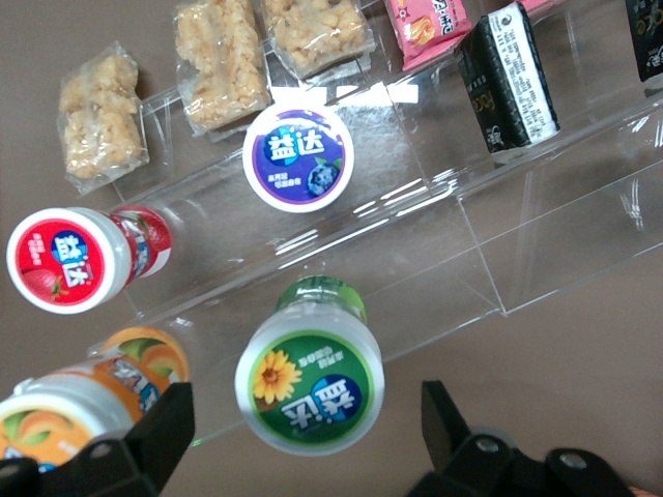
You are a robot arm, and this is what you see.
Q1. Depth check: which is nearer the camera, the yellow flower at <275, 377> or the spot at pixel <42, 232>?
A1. The yellow flower at <275, 377> is the nearer one.

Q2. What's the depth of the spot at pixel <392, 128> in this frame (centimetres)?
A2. Roughly 35.2 cm.

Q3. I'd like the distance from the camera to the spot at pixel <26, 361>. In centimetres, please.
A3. Close to 38.7 cm.

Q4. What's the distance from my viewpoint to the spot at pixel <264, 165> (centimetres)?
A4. The depth is 19.4 cm.

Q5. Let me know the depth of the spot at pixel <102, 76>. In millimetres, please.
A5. Around 315 mm.

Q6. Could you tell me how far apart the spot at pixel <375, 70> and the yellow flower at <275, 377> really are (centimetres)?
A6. Best guess: 28.8 cm.

